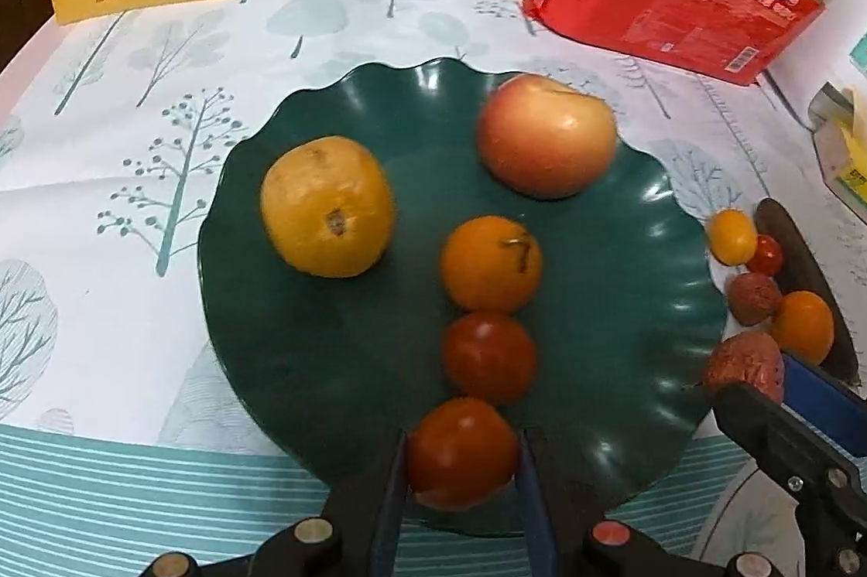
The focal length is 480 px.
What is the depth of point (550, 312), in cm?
21.3
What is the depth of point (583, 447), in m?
0.18
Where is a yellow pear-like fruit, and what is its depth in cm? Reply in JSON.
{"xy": [327, 206], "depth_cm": 16.0}
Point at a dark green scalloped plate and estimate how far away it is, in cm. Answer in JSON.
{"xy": [318, 341], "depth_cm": 17.9}
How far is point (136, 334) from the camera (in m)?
0.17
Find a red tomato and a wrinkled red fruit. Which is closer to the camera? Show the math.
Red tomato: at (490, 356), depth ≈ 16.8 cm
Wrinkled red fruit: at (745, 366), depth ≈ 13.4 cm
Comparison: 13.4 < 16.8
Closer to the camera: wrinkled red fruit
